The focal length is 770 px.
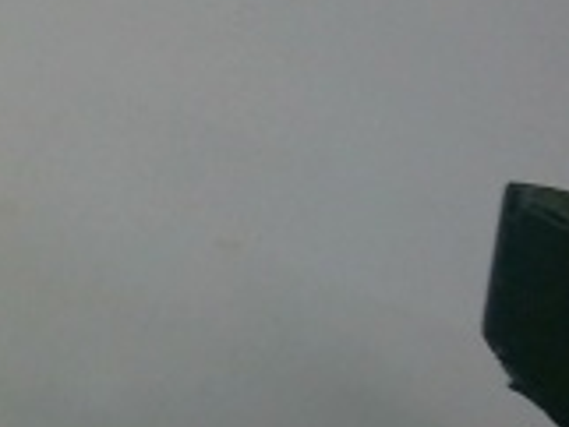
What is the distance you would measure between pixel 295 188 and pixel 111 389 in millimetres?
73

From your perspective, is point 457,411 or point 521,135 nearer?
point 457,411

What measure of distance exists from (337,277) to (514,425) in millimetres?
48

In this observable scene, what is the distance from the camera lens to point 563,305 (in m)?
0.094

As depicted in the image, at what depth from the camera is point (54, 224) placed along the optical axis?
19.1 cm

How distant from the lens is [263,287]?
18.9cm

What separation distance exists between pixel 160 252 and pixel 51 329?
3.4 centimetres

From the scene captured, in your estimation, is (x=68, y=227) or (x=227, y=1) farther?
(x=227, y=1)

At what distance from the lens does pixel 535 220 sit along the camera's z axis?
0.097 meters

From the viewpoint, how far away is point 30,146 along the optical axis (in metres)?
0.205

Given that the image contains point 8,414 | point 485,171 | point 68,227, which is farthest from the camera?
point 485,171

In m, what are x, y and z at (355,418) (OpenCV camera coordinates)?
(0.014, 0.043, 0.172)

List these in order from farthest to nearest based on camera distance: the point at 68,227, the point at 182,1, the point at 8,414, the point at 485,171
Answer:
1. the point at 182,1
2. the point at 485,171
3. the point at 68,227
4. the point at 8,414

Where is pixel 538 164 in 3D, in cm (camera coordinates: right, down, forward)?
(6.5, -1.3, 22.3)

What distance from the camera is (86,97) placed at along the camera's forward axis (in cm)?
22.0

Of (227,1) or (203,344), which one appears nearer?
(203,344)

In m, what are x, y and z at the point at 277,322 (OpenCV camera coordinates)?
(-0.002, 0.025, 0.184)

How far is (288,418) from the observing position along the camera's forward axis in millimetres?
170

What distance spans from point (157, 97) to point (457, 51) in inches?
3.63

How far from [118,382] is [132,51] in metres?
0.110

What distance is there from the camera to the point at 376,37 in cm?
24.8

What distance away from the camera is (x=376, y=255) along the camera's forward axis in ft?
0.650

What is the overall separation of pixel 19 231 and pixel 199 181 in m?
0.049
